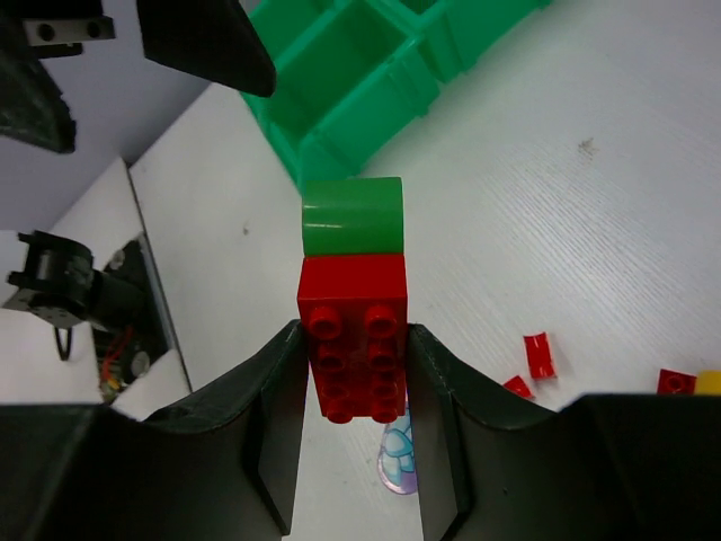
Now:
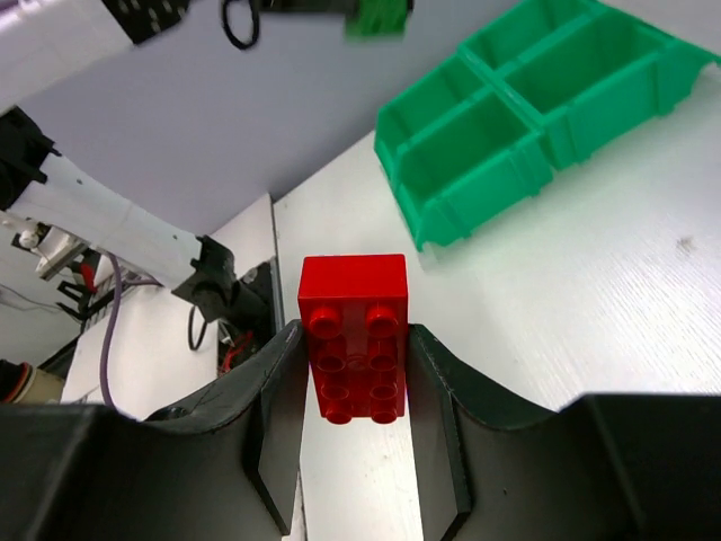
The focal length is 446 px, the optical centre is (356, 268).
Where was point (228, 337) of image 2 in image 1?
[103, 339]
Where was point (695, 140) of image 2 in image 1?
[580, 30]
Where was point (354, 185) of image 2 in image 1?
[219, 132]
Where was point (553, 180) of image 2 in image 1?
[441, 95]
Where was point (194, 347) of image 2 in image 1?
[65, 357]
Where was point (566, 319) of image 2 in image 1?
[477, 249]
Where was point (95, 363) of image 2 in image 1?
out of view
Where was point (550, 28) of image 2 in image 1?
out of view
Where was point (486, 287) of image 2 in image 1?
hidden
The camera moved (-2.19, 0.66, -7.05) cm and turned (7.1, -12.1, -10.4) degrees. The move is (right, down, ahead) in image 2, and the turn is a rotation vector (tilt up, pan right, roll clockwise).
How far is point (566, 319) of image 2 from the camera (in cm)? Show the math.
In image 1: (477, 249)
Lens distortion: small
Corrected for the turn = (477, 249) rotated by (-7.1, 12.1, 10.4) degrees = (583, 338)
Shift in y = 338 - 319 = 19 px
Pixels from centre = 338 - 268 = 70 px
Depth = (focal length × move down - pixels from centre × move ahead) / shift = (446 × 0.66 - 70 × (-7.05)) / 19 = (294.36 - (-493.5)) / 19 = 787.86 / 19 = 41.5 cm
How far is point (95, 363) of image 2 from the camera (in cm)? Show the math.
In image 1: out of view, so can't triangulate
Depth by eye ≈ 91.7 cm
